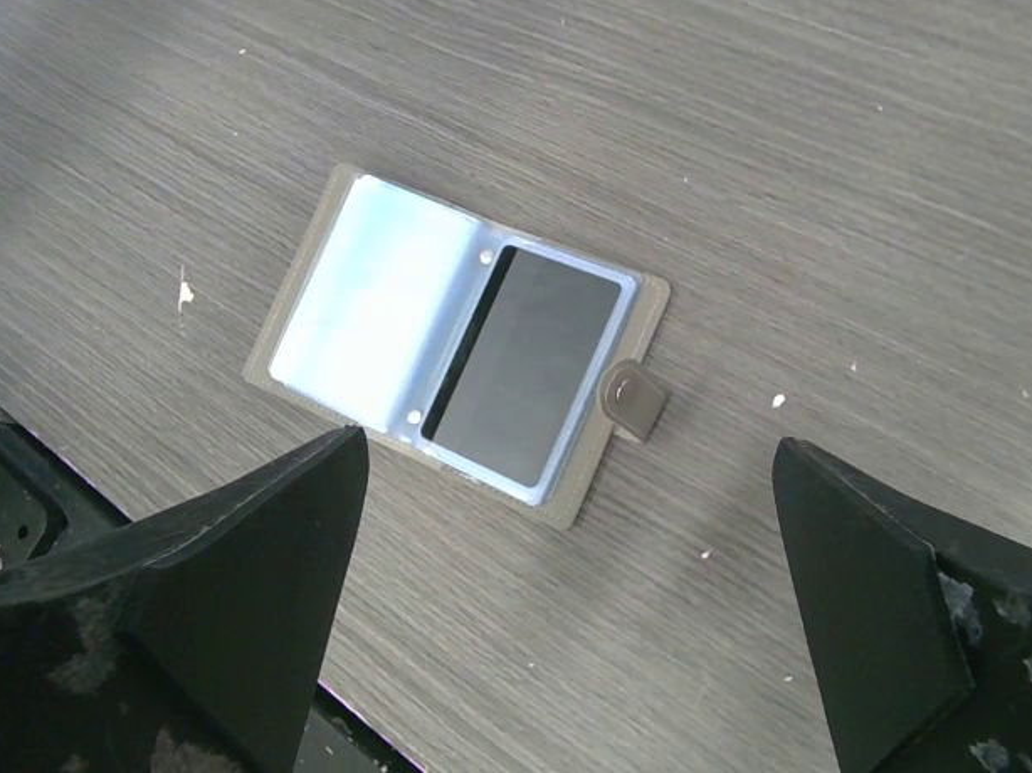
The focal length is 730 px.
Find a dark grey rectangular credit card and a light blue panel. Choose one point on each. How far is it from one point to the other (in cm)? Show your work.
Dark grey rectangular credit card: pixel (520, 362), depth: about 28.7 cm
Light blue panel: pixel (365, 303), depth: about 29.8 cm
Difference in the image plane: about 6.9 cm
Depth difference = 29.8 - 28.7 = 1.1 cm
Straight-line distance = sqrt(difference in the image plane^2 + depth difference^2) = sqrt(6.9^2 + 1.1^2) = 7.0 cm
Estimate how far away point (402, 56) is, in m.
0.34
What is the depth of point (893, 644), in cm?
9.4
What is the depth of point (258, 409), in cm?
32.5
